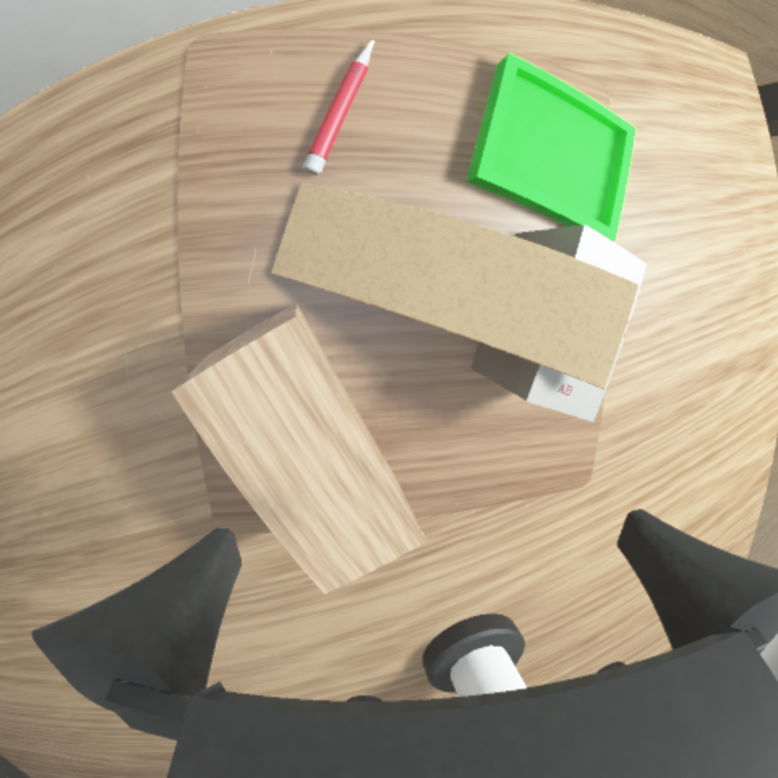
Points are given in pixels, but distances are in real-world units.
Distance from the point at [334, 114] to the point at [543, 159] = 4.8 inches
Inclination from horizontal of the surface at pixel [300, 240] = 29°
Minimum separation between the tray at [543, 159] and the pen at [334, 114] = 2.8 inches
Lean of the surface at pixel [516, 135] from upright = 90°
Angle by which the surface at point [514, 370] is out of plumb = 0°
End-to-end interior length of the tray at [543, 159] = 3.4 inches
